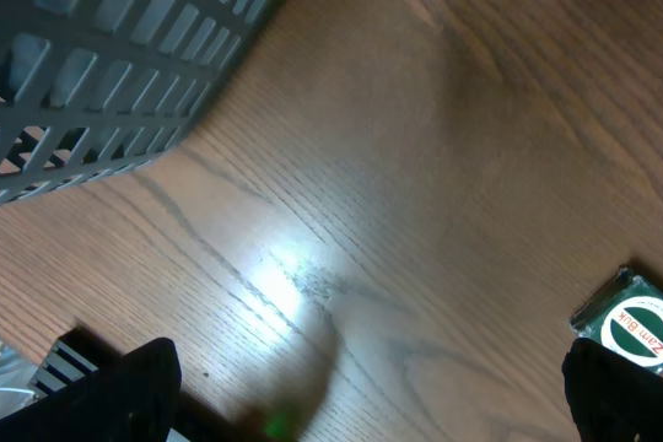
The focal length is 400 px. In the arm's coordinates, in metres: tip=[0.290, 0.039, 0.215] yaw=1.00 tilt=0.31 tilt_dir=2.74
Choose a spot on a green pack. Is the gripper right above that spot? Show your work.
Green pack: at (630, 318)
Going straight down, the gripper lands at: (381, 222)
Error right in the image: about 0.184 m
Error up in the image: about -0.064 m
Image right, in the arm's axes = (cos(yaw), sin(yaw)) = (cos(1.00), sin(1.00)) = (0.540, 0.841)
Image up, in the arm's axes = (-sin(yaw), cos(yaw)) = (-0.841, 0.540)
Move = error right * image right + error up * image up = 0.184 * (0.540, 0.841) + (-0.064) * (-0.841, 0.540) = (0.153, 0.120) m
New position = tip + move = (0.290, 0.039) + (0.153, 0.120) = (0.443, 0.159) m
Length of the move = sqrt(0.153^2 + 0.120^2) = 0.194 m
Lined up (within 0.02 m)? 0.194 >= 0.02, so no
